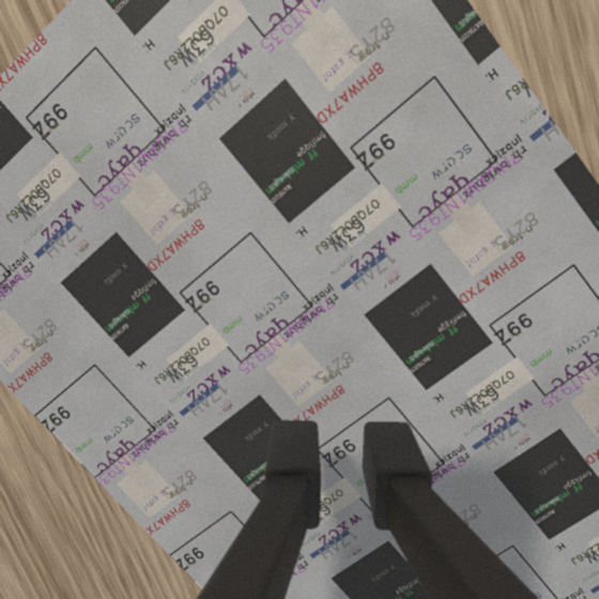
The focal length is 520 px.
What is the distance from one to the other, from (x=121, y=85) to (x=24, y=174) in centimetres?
4.7

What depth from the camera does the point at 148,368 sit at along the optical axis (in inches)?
7.60

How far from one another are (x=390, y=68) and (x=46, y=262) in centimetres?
13.6

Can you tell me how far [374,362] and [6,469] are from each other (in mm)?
152

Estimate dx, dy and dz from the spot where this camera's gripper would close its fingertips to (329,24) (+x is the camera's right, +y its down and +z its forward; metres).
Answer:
(0.000, -0.122, 0.038)

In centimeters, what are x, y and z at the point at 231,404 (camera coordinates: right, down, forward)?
(-2.5, 3.9, 19.4)

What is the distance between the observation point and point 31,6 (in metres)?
0.17

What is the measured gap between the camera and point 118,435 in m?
0.20

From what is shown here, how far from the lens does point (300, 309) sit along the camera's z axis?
184mm

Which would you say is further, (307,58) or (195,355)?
(195,355)

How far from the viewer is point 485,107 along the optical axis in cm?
16.6

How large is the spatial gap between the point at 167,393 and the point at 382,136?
0.12 metres

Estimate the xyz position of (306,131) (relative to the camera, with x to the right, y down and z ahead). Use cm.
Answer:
(0.2, -5.5, 17.1)

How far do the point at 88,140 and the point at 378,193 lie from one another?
0.10 meters

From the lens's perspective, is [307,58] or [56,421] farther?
[56,421]

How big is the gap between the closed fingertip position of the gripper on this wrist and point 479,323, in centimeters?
8.2

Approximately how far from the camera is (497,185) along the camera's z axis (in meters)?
0.17

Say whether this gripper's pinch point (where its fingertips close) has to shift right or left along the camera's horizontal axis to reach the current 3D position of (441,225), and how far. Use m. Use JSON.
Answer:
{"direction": "right", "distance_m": 0.038}

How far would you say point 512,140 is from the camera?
0.549 ft

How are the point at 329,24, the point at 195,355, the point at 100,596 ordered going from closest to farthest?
the point at 329,24, the point at 195,355, the point at 100,596

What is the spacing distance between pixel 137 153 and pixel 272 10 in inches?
2.50

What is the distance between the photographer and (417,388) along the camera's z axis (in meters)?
0.19

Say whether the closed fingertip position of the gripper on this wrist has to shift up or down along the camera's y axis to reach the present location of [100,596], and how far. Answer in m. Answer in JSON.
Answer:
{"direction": "down", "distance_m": 0.089}

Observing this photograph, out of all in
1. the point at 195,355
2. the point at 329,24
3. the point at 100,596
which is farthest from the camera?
the point at 100,596

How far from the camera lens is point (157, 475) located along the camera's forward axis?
0.666ft

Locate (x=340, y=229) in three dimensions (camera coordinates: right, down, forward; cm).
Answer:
(1.4, -2.4, 17.7)

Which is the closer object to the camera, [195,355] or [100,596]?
[195,355]
